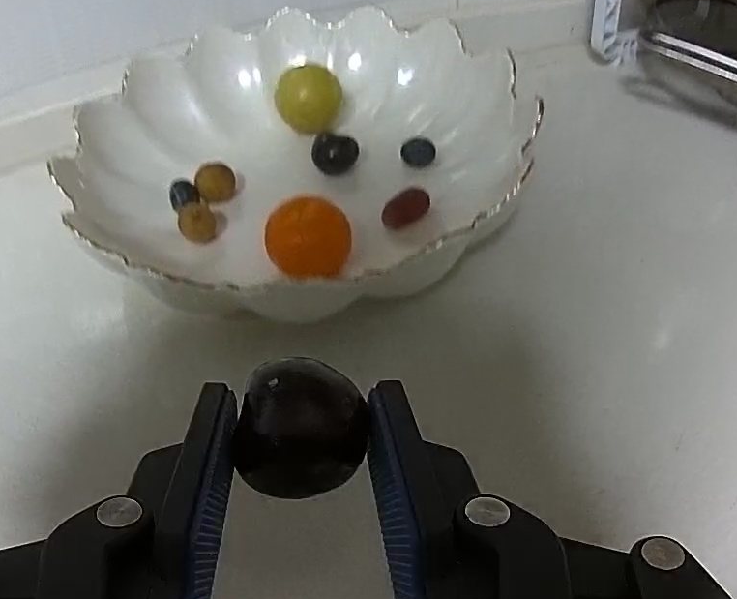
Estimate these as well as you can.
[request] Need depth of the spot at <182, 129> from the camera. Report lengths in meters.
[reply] Looks like 0.399 m.
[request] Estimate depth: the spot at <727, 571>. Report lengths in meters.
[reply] 0.203 m.
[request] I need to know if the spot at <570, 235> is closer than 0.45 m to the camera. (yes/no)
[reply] Yes.
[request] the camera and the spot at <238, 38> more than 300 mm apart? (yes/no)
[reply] Yes.
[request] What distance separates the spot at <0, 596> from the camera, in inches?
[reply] Somewhere near 2.5 in.
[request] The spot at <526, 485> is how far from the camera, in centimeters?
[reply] Somewhere near 24.2 cm.
